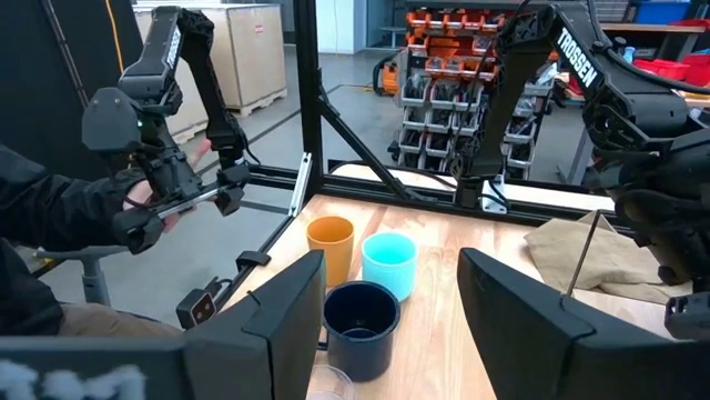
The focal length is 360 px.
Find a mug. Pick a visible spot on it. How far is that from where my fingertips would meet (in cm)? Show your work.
Where the fingertips would meet: at (390, 262), depth ≈ 10.9 cm
Mug: at (361, 322), depth ≈ 50.4 cm
Forward = object depth − fingertip depth = 50.4 − 10.9 = 39.5 cm
Right of the fingertips ≈ -0.4 cm
Down from the fingertips ≈ 15.2 cm
Straight-line distance = √(forward² + right² + down²) = √(39.5² + (-0.4)² + 15.2²) = 42.3 cm
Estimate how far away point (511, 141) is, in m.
2.182
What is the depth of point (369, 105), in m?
4.361
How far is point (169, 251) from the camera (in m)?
2.058
